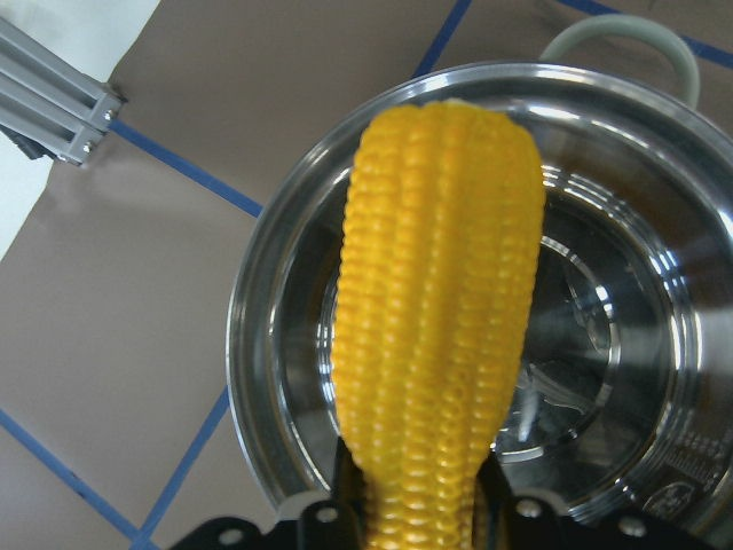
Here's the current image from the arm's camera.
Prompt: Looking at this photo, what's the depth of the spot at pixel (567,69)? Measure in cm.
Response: 23.5

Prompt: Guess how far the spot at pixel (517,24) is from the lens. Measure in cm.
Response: 37.9

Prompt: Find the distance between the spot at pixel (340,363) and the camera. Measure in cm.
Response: 12.6

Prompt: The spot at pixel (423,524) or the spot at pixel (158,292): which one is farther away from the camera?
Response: spot at pixel (158,292)

